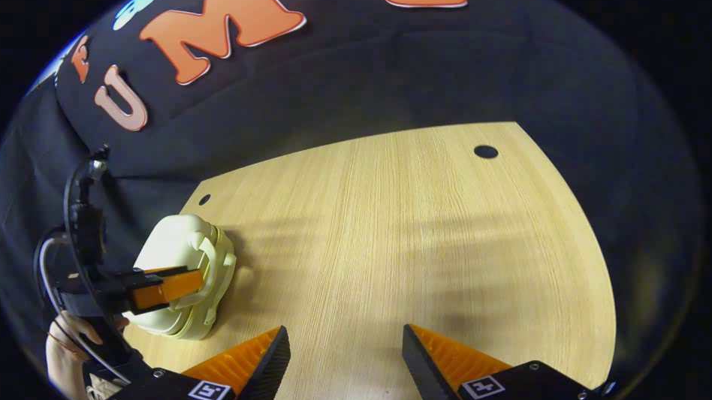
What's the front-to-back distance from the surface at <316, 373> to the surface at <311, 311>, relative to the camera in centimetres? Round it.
9

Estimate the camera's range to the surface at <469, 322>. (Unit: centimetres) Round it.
26

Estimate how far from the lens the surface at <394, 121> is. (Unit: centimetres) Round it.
54

